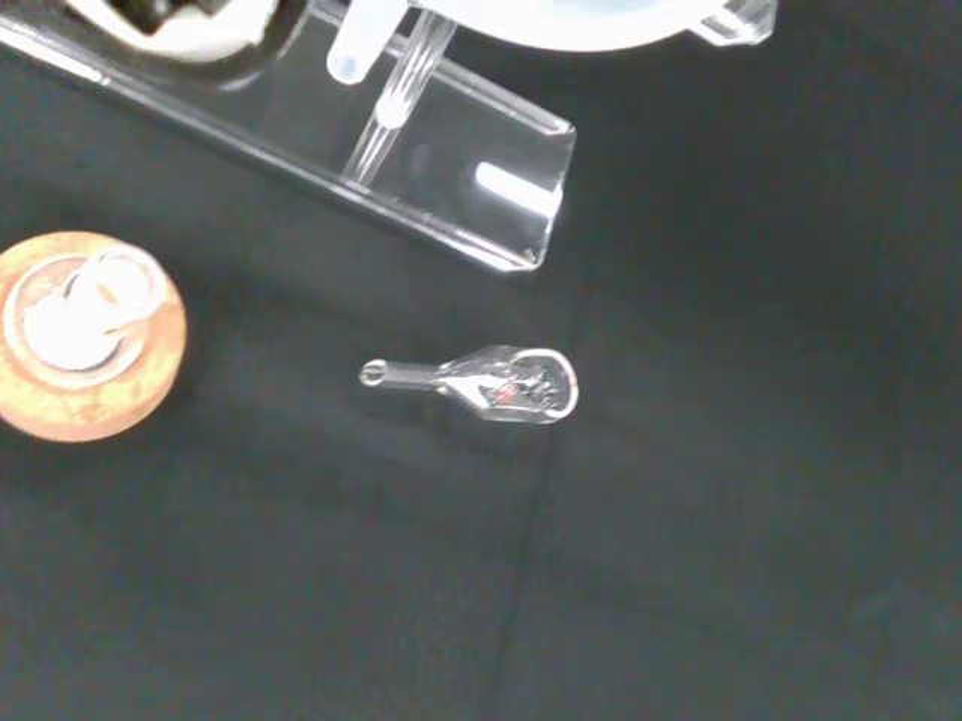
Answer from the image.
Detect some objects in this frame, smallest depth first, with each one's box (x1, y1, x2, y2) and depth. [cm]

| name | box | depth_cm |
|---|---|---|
| round wooden lid | [0, 231, 186, 442] | 35.1 |
| clear acrylic stand | [0, 0, 576, 273] | 48.2 |

